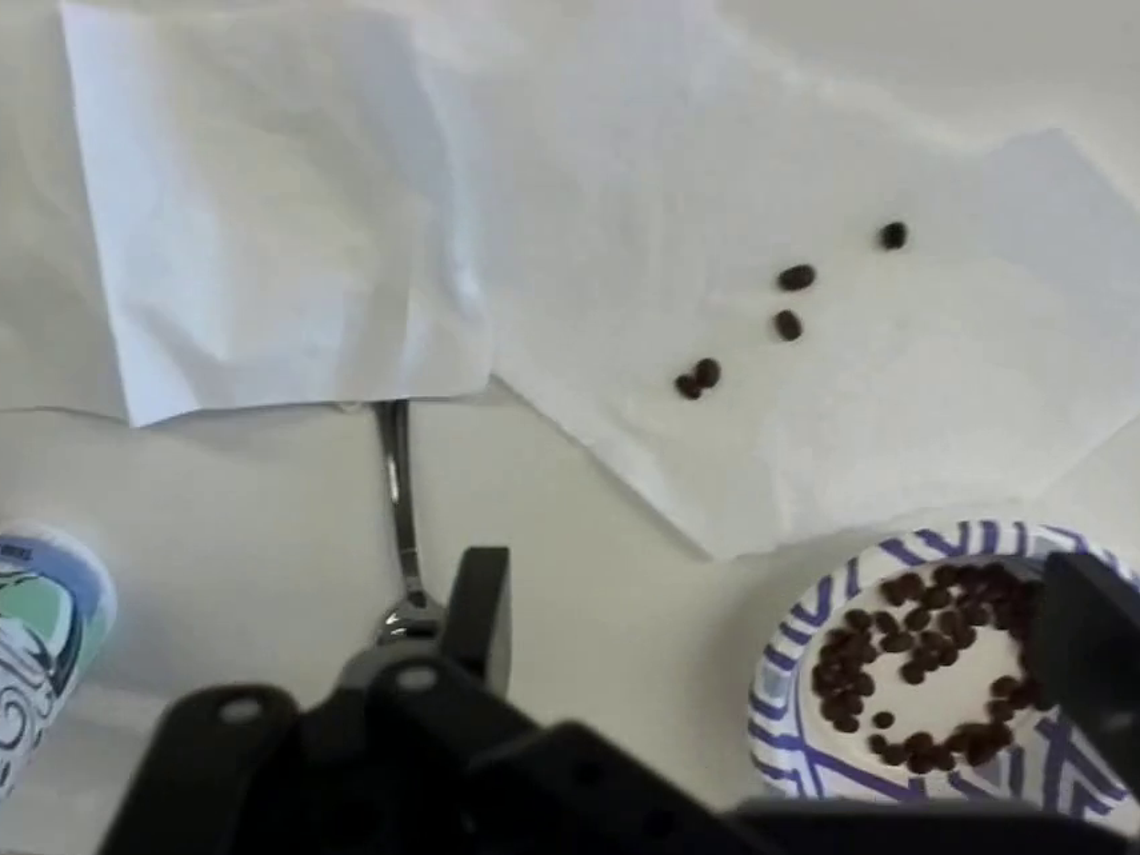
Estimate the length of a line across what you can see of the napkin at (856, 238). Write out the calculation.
True size ≈ 20.2 cm
Edges: (481, 317), (1108, 186)
Size in the image = √((1108 − 481)² + (317 − 186)²) = 641 px
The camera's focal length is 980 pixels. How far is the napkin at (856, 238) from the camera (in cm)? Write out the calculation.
Distance = focal length × true size ÷ size in the image = 980 × 20.2 ÷ 641 = 30.9 cm
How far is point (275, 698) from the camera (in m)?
0.111
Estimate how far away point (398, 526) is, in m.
0.353
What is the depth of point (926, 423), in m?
0.337
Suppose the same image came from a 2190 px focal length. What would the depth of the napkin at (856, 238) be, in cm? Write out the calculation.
Distance = focal length × true size ÷ size in the image = 2190 × 20.2 ÷ 641 = 69.0 cm
